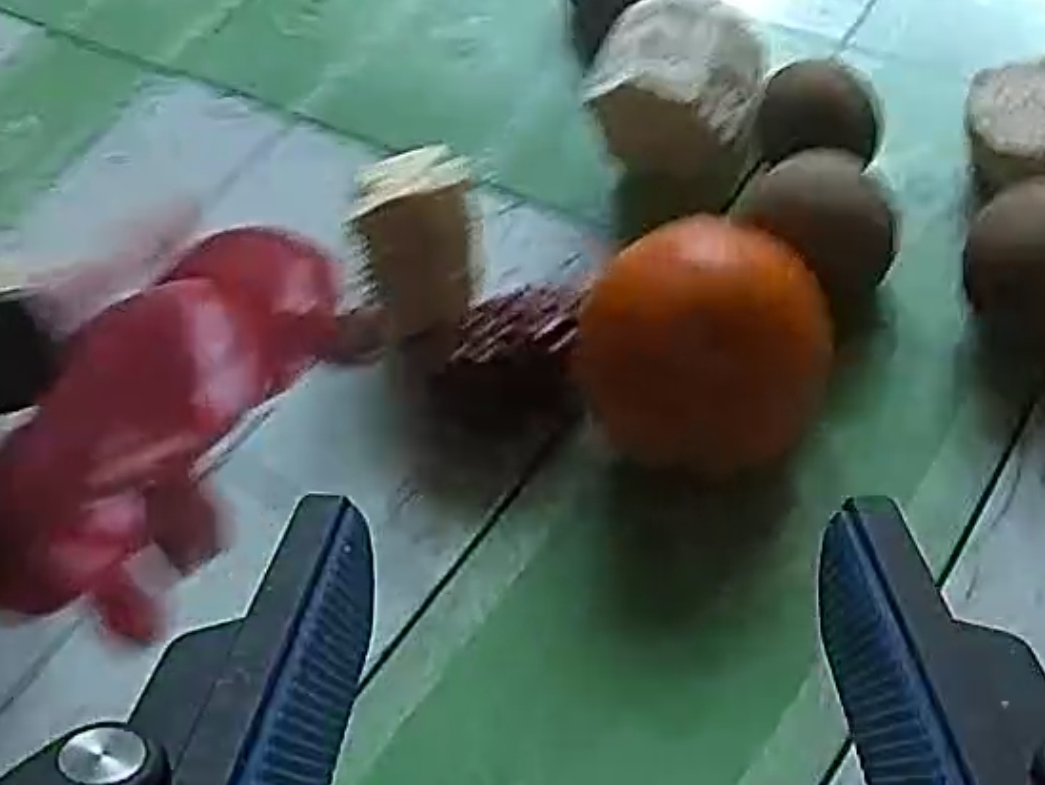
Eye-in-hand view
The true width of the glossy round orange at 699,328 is 3.4 cm.
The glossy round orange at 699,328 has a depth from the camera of 14.7 cm.
